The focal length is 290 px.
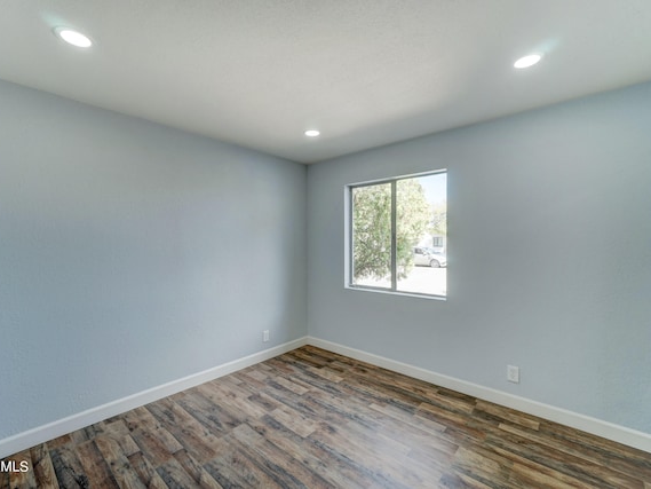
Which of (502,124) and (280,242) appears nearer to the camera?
(502,124)

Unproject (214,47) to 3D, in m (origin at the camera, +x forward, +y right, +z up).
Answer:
(1.59, -0.62, 1.10)

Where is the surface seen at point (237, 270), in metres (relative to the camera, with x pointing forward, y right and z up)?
(3.25, -1.01, -0.30)

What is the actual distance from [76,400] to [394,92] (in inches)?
131

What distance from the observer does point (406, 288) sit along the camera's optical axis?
3.28m

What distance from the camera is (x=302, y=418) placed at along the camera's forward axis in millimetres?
2349

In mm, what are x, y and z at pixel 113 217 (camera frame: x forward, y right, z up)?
(2332, -1766, 228)

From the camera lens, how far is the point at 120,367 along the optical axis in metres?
2.36

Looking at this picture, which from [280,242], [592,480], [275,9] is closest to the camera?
[275,9]

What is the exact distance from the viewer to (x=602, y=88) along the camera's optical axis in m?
2.15

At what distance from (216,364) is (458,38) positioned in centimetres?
334

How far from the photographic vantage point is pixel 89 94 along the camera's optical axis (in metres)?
2.06

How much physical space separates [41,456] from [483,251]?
12.0ft

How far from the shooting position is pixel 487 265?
2.67 metres

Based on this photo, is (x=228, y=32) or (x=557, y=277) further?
(x=557, y=277)

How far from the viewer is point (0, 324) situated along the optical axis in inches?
72.4

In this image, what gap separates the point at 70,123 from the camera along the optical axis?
6.97 feet

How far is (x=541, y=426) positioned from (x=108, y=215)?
12.5 feet

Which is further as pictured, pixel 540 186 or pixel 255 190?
pixel 255 190

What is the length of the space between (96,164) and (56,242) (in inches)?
26.6

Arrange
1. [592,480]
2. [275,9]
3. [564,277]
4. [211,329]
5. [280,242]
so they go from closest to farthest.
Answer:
[275,9], [592,480], [564,277], [211,329], [280,242]

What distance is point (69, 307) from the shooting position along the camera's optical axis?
210 cm

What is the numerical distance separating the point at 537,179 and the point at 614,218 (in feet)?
1.83
